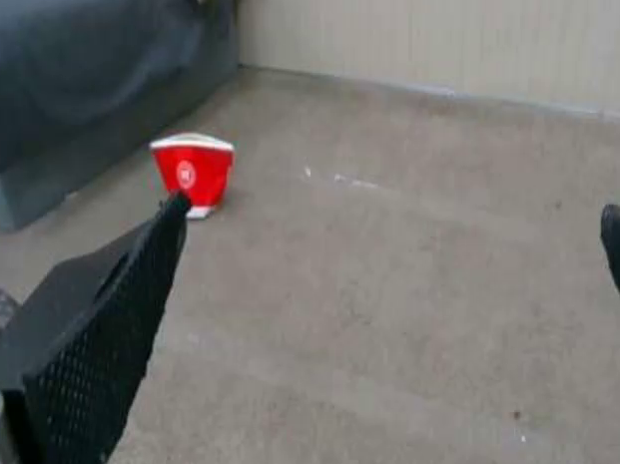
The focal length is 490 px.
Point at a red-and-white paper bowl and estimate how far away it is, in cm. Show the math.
Position in the image: (193, 172)
Endpoints: (164, 184), (233, 158)
Size in the image = sqrt((233 - 164)**2 + (184 - 158)**2) = 74 px
True size ~ 13.7 cm
Depth = focal length * true size / size in the image = 490 * 13.7 / 74 = 90.7 cm
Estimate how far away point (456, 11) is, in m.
1.204
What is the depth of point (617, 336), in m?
0.673
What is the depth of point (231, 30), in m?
1.317
